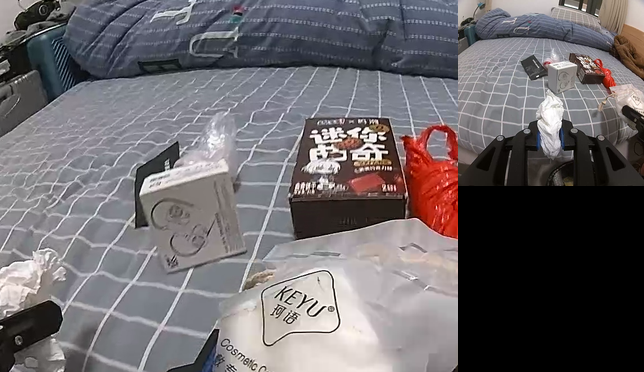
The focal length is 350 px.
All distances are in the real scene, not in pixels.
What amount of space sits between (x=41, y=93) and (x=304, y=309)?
1275mm

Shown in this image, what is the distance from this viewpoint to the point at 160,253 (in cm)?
26.9

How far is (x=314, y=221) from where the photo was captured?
0.265 metres

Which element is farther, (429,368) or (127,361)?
(127,361)

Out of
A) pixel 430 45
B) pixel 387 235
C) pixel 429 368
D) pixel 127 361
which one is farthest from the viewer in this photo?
pixel 430 45

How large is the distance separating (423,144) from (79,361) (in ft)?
1.191

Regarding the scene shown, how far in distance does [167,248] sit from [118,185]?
0.180 meters

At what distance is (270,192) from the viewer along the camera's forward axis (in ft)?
1.135

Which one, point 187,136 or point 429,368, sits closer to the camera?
point 429,368

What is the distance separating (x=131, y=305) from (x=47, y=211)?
0.763 ft

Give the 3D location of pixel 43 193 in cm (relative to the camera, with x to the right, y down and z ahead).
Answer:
(-27.5, -0.2, 46.1)

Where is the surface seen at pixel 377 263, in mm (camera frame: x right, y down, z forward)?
(47, 24, 103)

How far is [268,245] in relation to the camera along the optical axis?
279 millimetres

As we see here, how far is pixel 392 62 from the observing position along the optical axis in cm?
73.4

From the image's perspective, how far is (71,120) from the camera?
2.597 feet

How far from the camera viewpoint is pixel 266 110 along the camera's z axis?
0.572 meters

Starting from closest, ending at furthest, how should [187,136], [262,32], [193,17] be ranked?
[187,136] → [262,32] → [193,17]

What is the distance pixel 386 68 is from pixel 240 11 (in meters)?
0.390

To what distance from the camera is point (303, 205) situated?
0.853ft

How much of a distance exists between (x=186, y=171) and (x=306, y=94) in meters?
0.429

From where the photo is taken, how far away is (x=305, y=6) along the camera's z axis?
0.749 metres

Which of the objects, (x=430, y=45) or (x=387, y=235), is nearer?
(x=387, y=235)

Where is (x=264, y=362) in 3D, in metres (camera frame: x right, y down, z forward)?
(0.008, 0.049, 0.088)
